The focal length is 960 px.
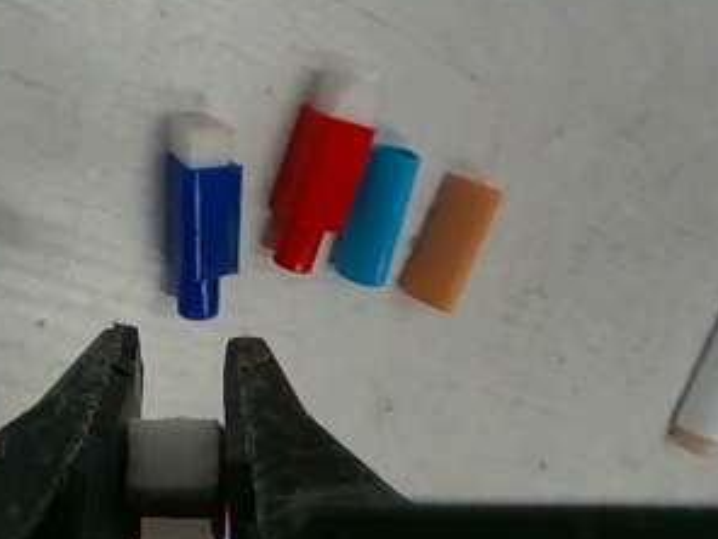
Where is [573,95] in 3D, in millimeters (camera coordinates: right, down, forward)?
(51, -42, 237)

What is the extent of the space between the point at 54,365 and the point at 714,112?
7.21 inches

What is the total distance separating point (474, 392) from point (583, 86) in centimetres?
8.3

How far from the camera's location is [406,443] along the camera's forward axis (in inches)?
9.98

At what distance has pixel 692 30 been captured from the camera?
0.820 feet

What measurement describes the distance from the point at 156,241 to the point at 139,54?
3.9cm

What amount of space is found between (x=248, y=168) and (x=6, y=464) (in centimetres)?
11.7

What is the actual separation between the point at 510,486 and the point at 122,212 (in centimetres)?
15.0

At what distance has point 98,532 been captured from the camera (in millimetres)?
73

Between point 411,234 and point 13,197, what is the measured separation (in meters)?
0.09

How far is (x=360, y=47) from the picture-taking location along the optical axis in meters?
0.20

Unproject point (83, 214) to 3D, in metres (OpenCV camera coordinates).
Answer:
(-0.054, -0.011, 0.182)

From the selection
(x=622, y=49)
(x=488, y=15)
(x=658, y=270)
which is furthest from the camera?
(x=658, y=270)

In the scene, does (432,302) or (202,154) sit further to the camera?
(432,302)

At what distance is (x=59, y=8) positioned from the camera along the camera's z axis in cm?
16.5

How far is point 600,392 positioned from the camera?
0.29 meters

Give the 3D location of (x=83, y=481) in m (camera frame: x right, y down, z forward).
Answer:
(-0.025, 0.020, 0.086)

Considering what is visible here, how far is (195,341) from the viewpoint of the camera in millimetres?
207

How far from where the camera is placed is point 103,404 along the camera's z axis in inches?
4.25

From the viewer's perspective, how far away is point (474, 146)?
0.746 feet

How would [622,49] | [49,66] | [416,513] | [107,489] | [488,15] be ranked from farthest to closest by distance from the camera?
1. [622,49]
2. [488,15]
3. [49,66]
4. [107,489]
5. [416,513]

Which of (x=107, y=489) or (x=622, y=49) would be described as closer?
(x=107, y=489)

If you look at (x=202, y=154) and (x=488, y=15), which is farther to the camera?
(x=488, y=15)
